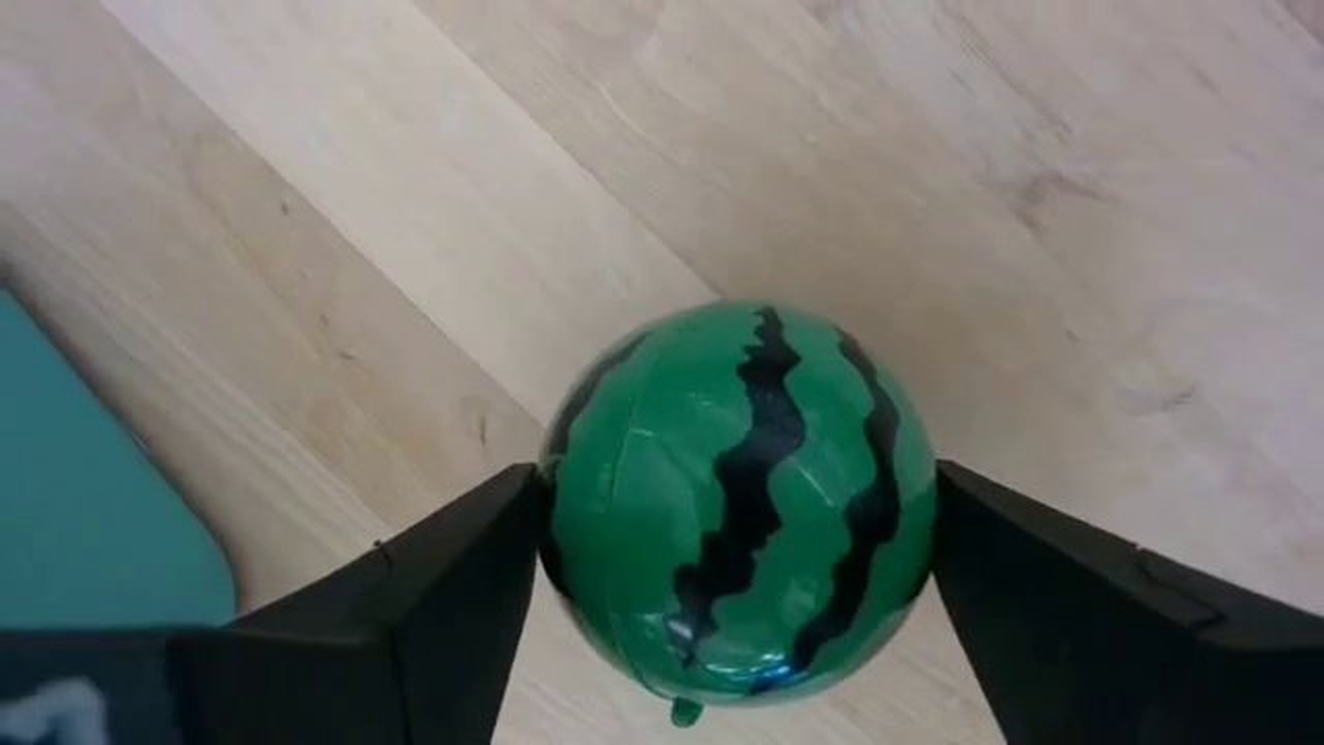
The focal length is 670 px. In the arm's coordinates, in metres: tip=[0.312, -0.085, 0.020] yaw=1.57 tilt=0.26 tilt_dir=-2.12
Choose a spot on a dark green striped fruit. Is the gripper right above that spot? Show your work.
Dark green striped fruit: pixel (737, 456)
Spot straight below the gripper: (729, 488)
Error right in the picture ≈ 0.004 m
Error up in the picture ≈ 0.015 m
Picture right, in the arm's axes = (cos(yaw), sin(yaw)) = (cos(1.57), sin(1.57)) = (0.001, 1.000)
Picture up, in the arm's axes = (-sin(yaw), cos(yaw)) = (-1.000, 0.001)
Move = error right * picture right + error up * picture up = 0.004 * (0.001, 1.000) + 0.015 * (-1.000, 0.001) = (-0.015, 0.004) m
Goal = tip + move = (0.312, -0.085) + (-0.015, 0.004) = (0.297, -0.081) m
Length of the move = sqrt((-0.015)^2 + 0.004^2) = 0.016 m
Lined up (within 0.02 m)? 0.016 < 0.02, so yes
